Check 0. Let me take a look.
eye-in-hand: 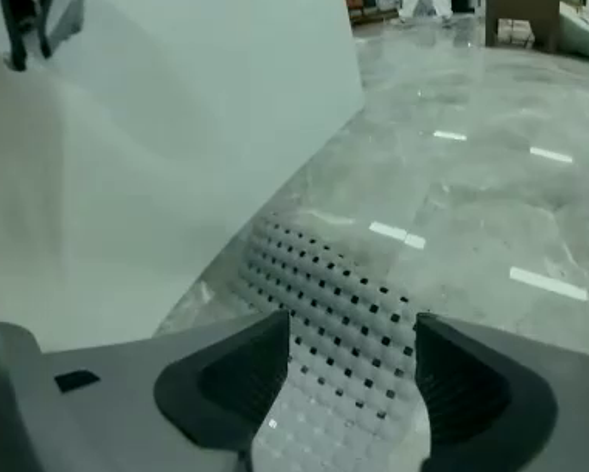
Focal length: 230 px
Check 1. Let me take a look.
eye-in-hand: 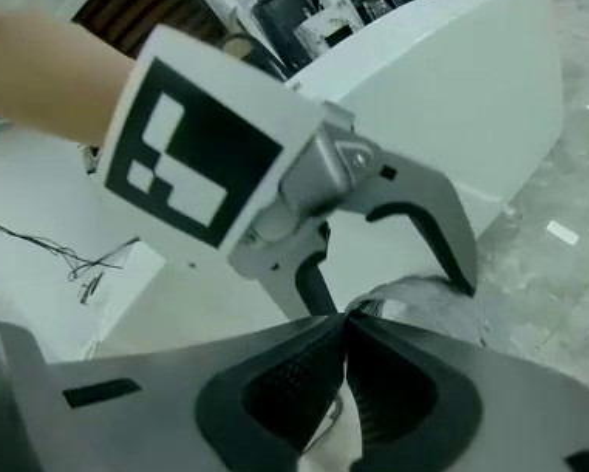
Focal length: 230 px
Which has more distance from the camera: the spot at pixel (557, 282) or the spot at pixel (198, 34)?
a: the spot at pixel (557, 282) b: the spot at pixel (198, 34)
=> b: the spot at pixel (198, 34)
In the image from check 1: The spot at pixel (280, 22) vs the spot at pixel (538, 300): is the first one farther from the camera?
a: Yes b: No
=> a: Yes
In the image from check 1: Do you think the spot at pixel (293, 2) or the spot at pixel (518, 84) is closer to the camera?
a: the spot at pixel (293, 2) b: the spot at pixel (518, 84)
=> b: the spot at pixel (518, 84)
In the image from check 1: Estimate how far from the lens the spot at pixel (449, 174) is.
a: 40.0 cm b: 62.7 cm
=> a: 40.0 cm
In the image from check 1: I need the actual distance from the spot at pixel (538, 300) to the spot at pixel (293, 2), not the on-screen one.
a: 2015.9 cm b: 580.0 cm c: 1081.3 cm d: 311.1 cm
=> d: 311.1 cm
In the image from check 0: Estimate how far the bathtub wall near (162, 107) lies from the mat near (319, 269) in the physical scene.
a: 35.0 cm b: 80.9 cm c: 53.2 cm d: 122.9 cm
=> a: 35.0 cm
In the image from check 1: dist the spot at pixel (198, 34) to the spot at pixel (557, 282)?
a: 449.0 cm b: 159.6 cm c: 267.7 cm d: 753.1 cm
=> a: 449.0 cm
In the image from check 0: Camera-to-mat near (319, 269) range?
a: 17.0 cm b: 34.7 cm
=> b: 34.7 cm
